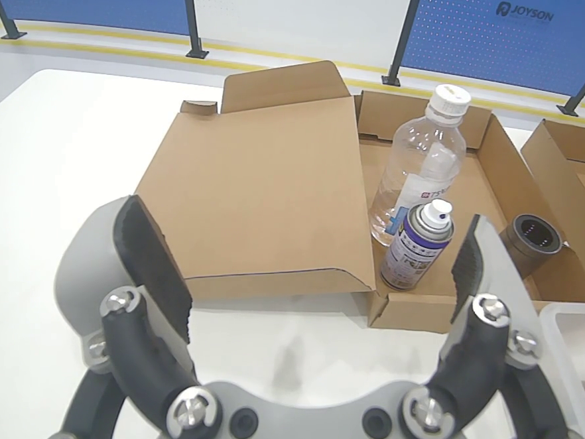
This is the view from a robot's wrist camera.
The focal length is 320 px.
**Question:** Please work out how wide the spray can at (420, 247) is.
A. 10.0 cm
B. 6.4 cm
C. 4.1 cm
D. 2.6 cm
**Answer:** C

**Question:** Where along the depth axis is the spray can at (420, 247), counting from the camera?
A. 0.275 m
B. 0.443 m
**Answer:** A

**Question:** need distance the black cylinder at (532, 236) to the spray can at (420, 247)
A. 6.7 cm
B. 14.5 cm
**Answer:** B

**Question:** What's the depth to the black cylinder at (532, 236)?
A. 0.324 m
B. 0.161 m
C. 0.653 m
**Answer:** A

